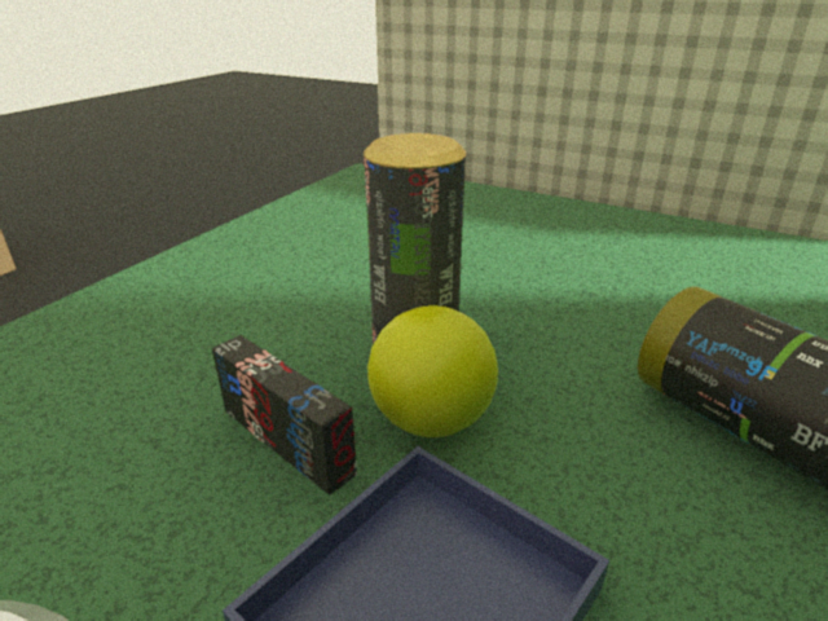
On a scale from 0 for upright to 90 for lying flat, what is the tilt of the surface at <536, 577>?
about 90°
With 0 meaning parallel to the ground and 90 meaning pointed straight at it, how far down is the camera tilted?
about 30°
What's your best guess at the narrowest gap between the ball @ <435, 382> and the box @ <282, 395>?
about 2.2 cm
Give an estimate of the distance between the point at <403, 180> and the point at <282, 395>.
about 11.8 cm
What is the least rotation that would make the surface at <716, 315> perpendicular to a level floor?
about 72°
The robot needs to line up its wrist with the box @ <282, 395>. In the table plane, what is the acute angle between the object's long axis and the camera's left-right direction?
about 43°
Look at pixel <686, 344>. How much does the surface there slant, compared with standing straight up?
about 32°
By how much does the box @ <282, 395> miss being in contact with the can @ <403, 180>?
about 6.7 cm
